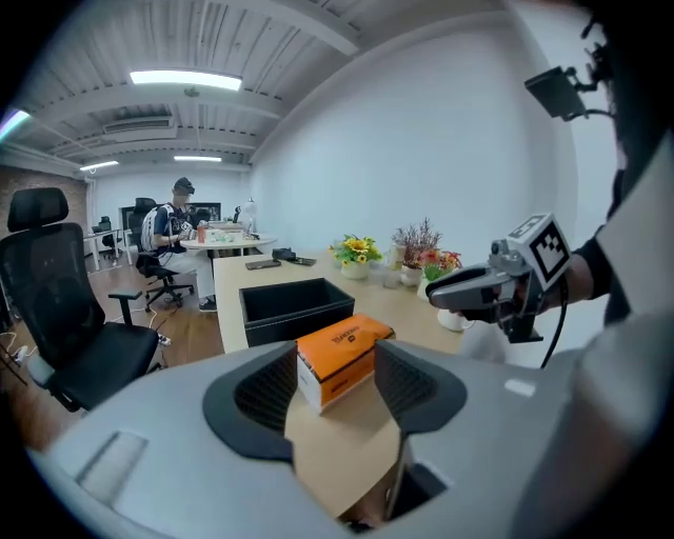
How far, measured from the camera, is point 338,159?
58.52 inches

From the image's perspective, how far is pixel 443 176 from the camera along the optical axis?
0.840 m

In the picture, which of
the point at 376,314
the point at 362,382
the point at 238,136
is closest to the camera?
the point at 362,382

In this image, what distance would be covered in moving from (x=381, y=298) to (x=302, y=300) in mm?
285

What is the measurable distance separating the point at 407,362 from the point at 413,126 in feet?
4.785

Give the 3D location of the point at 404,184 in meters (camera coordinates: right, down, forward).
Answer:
(0.510, -0.609, 1.053)

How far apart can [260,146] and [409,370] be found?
4.495 meters

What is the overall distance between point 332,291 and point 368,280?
0.341 metres

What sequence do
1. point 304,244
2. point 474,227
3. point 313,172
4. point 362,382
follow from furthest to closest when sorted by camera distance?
point 304,244, point 313,172, point 474,227, point 362,382

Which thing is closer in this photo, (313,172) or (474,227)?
(474,227)

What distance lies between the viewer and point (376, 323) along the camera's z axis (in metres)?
0.254

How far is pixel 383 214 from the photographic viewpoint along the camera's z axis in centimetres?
123.0

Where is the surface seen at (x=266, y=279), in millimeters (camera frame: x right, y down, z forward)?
(-268, 50, 584)

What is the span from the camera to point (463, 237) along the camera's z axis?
83.1 centimetres

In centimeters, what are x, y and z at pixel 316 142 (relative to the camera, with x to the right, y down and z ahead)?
(-25.0, -156.8, 170.3)

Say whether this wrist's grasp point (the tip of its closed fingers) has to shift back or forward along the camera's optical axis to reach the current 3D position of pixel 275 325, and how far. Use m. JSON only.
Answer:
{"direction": "forward", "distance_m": 0.115}

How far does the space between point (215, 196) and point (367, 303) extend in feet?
18.403

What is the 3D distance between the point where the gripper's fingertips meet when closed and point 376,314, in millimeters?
348

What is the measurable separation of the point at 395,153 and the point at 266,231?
3.011 m

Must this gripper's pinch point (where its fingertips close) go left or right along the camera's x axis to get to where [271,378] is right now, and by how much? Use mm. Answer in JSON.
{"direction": "left", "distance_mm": 39}

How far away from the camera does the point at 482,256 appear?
0.762 m

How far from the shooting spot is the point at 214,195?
3.914 meters

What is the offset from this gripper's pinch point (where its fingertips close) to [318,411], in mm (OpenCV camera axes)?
(-32, 146, 63)

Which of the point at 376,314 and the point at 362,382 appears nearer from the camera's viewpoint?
the point at 362,382

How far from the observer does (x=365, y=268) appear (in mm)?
680

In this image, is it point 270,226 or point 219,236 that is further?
point 270,226

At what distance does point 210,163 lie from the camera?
3340mm
